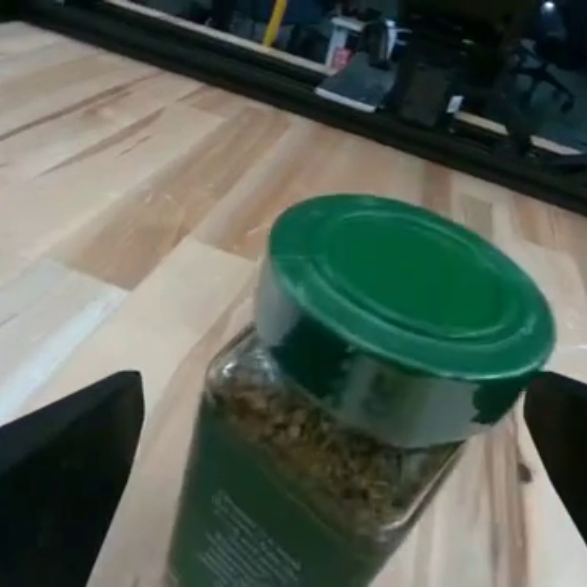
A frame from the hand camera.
Give me the in-plane correction for aiming the gripper at the jar at (383, 359).
Adjust 0.2 in to the right and 0.9 in up.
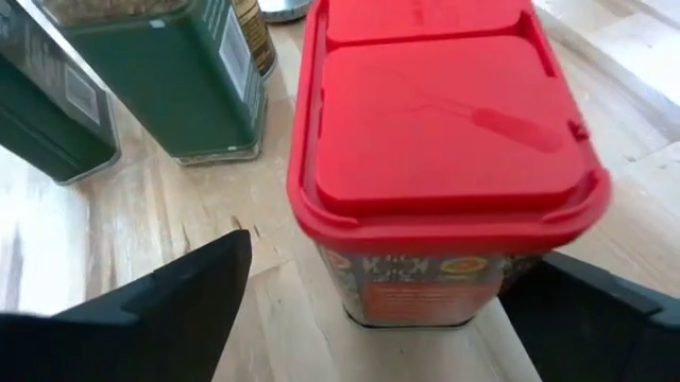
Give me the in-plane correction for aiming the gripper at the red tin at (441, 159).
Adjust 0.2 in to the right and 1.6 in up.
